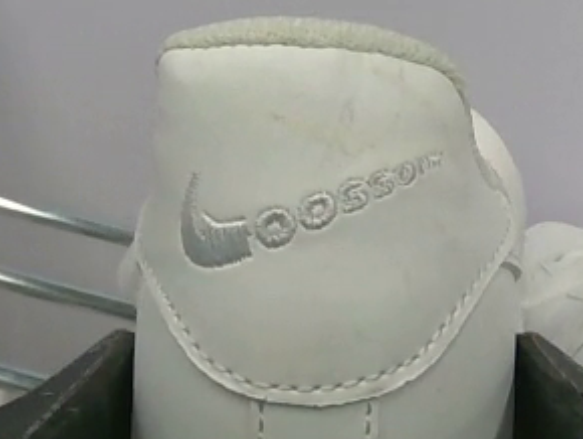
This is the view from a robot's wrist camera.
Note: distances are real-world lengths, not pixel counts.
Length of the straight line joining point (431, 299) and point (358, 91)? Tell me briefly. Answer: approx 30 mm
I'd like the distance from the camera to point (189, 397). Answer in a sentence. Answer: That's 109 mm.
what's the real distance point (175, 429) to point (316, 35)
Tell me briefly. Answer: About 58 mm apart.
